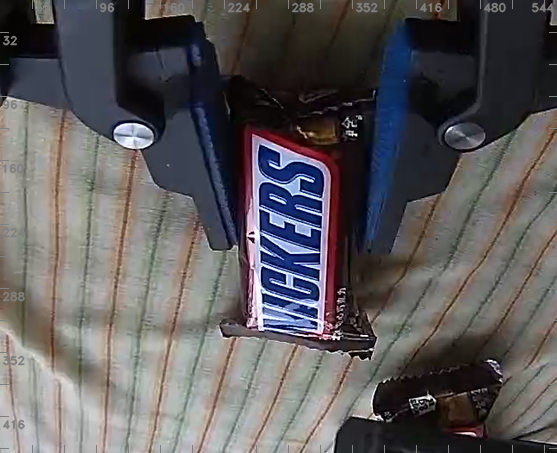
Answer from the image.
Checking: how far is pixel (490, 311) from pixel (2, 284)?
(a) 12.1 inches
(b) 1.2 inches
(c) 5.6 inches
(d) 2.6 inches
c
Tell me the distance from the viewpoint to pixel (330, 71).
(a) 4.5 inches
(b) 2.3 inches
a
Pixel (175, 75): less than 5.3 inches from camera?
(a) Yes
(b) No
a
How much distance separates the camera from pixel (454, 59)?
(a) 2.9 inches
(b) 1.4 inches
a
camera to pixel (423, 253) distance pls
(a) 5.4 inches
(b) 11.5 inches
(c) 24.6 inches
a
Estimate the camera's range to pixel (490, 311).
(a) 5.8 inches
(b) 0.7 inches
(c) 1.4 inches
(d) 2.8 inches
a
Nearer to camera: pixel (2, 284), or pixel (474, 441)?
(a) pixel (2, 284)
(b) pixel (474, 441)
b
